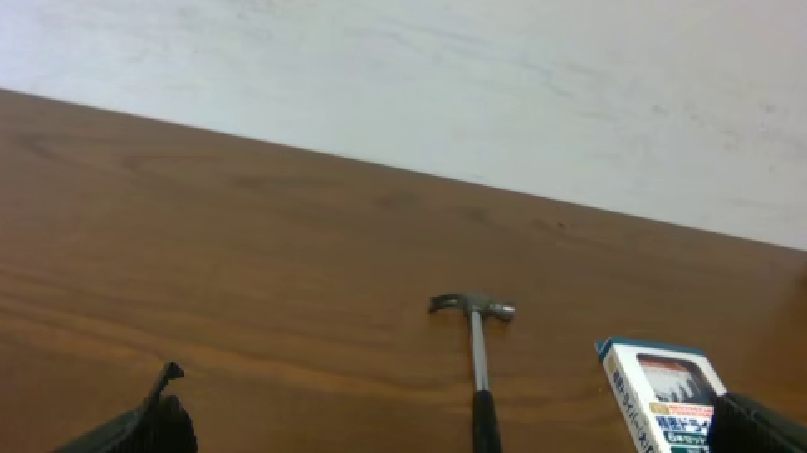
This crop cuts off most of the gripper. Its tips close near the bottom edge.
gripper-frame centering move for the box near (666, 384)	right: 14.8 centimeters; down: 16.6 centimeters
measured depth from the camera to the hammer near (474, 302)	41.2 centimeters
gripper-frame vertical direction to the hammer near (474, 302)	down
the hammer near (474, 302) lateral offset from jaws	right: 2.0 centimeters
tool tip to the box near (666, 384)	31.2 centimeters
